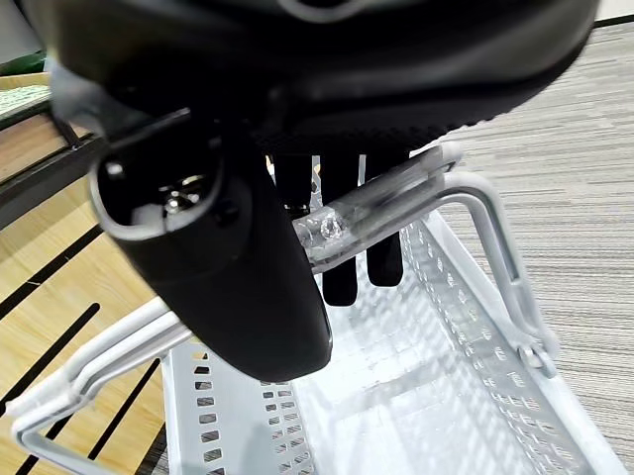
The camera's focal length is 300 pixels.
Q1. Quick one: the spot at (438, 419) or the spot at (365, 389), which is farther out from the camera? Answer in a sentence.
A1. Out of the spot at (365, 389) and the spot at (438, 419), the one further from the camera is the spot at (365, 389).

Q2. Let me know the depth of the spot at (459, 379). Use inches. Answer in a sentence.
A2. The range from the camera to the spot at (459, 379) is 11.4 inches.

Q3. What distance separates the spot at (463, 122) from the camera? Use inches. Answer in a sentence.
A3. Seen from the camera, the spot at (463, 122) lies at a depth of 2.5 inches.

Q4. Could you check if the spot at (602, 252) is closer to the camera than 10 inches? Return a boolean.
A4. False

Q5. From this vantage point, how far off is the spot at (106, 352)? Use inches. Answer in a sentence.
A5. Seen from the camera, the spot at (106, 352) lies at a depth of 5.0 inches.

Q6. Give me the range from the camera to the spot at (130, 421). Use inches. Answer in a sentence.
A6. Judging by eye, the spot at (130, 421) is 21.5 inches from the camera.

